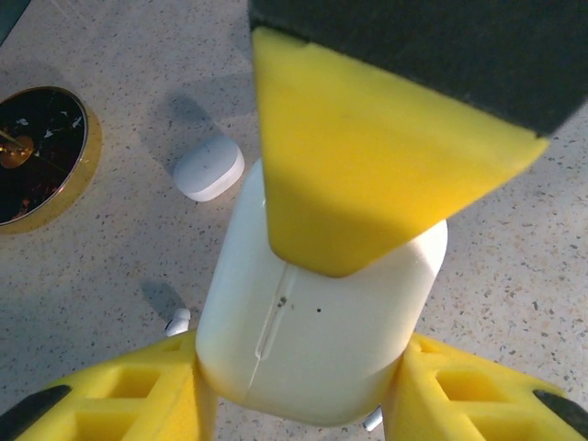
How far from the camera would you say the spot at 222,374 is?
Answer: around 0.070 m
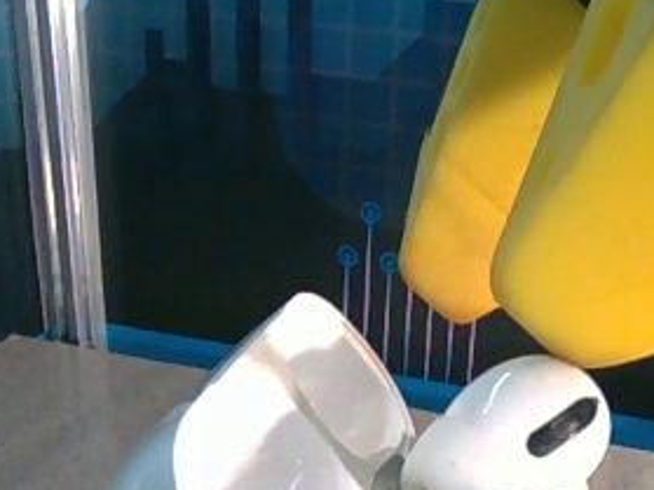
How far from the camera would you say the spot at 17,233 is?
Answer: around 0.807 m
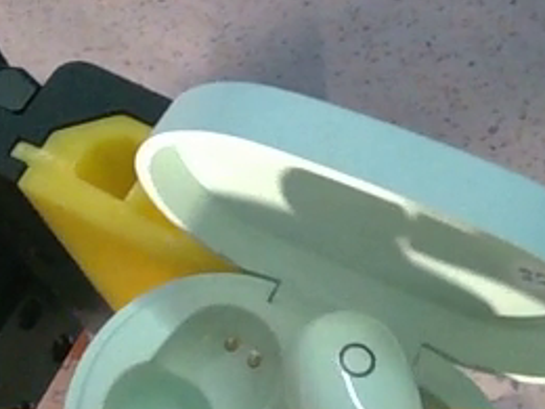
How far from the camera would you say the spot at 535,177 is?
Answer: around 0.376 m
